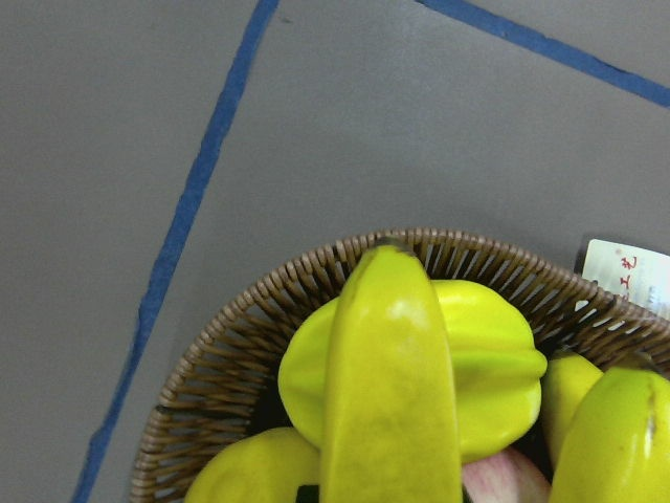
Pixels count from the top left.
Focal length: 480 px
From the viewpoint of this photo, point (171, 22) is 23.1 cm away.
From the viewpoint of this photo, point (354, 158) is 23.8 cm away.
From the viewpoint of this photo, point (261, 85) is 23.4 cm away.
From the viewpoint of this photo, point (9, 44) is 22.6 cm away.
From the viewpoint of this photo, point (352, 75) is 23.7 cm away.
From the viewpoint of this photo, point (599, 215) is 24.7 cm away.
